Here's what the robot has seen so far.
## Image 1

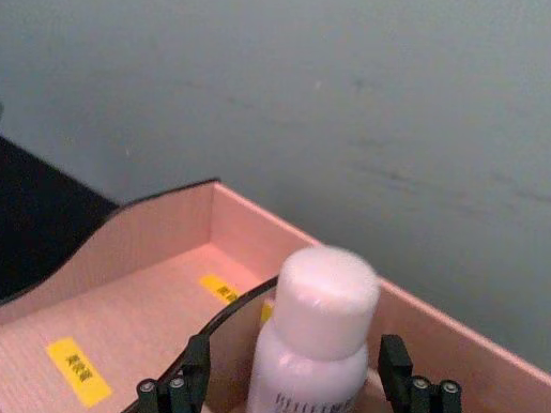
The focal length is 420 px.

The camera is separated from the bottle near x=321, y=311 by one hundred thirty-three millimetres.
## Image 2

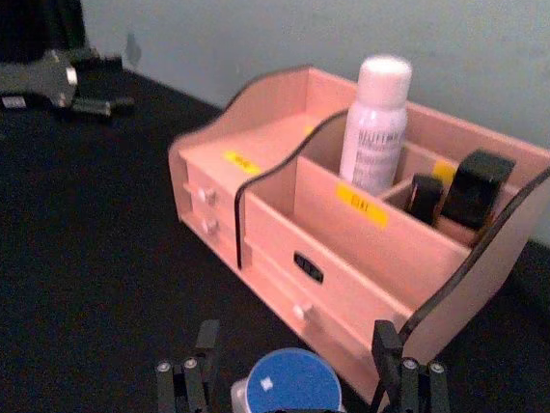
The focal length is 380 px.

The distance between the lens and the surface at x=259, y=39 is five hundred sixty-eight millimetres.
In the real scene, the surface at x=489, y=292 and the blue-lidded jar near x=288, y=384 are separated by two hundred two millimetres, point to point.
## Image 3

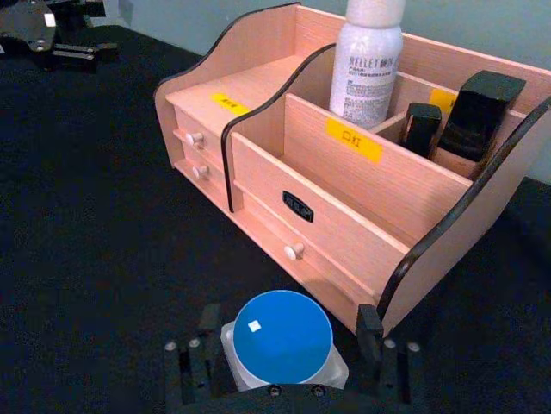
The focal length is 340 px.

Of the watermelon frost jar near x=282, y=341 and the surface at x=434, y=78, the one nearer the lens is the watermelon frost jar near x=282, y=341.
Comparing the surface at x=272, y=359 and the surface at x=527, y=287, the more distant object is the surface at x=527, y=287.
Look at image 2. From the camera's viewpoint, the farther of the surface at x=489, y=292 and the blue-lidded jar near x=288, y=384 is the surface at x=489, y=292.
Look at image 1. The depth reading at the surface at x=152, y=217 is two hundred ninety millimetres.
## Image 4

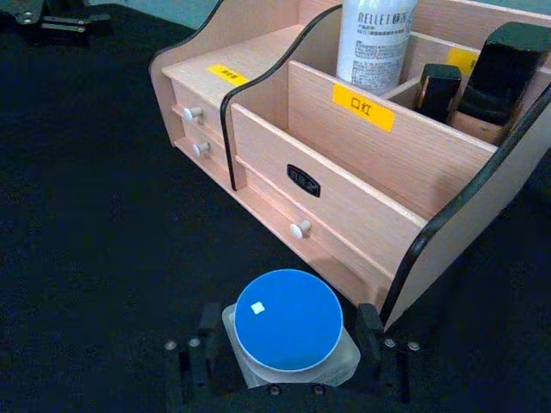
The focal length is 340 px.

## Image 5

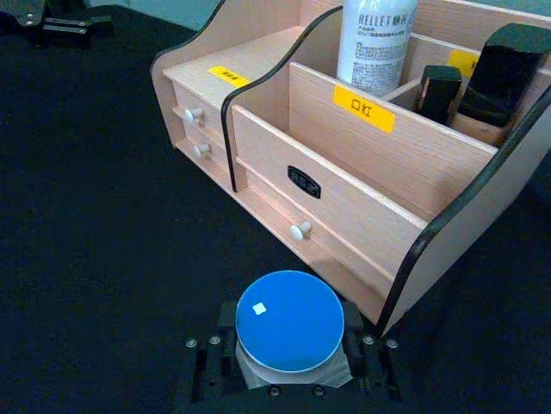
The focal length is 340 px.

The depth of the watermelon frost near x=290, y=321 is one hundred forty-five millimetres.
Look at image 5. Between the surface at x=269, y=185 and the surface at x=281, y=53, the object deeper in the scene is the surface at x=281, y=53.
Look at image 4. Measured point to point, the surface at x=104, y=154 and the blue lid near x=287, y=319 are two hundred ninety-three millimetres apart.
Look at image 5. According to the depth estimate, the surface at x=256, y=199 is two hundred ninety-six millimetres from the camera.
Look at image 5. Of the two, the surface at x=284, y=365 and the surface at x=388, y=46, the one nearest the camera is the surface at x=284, y=365.
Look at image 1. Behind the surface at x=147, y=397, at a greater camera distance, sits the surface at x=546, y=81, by one hundred six millimetres.
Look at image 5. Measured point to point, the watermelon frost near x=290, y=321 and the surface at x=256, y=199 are one hundred sixty-three millimetres apart.
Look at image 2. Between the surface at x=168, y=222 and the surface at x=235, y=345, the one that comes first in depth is the surface at x=235, y=345.
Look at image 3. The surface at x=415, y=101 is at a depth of two hundred fifty-seven millimetres.
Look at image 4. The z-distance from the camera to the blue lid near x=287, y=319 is one hundred sixty-two millimetres.
